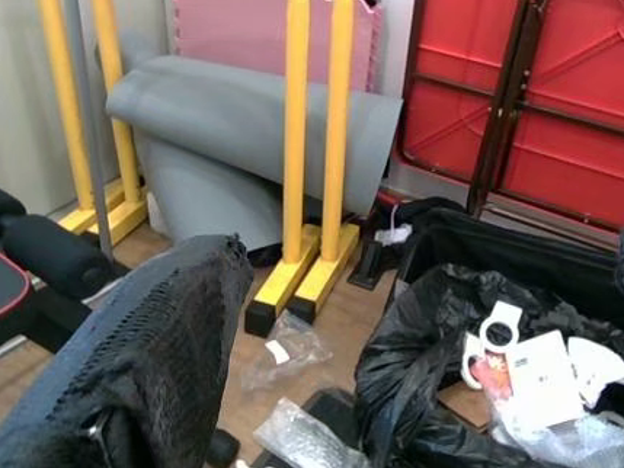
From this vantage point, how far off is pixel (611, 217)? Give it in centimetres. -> around 112 cm
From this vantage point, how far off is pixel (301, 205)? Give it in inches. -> around 46 in
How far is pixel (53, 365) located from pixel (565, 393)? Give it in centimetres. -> around 87 cm
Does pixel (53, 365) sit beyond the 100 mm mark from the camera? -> no
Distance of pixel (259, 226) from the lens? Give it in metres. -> around 1.24 m
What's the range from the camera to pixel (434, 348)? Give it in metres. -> around 0.87 m
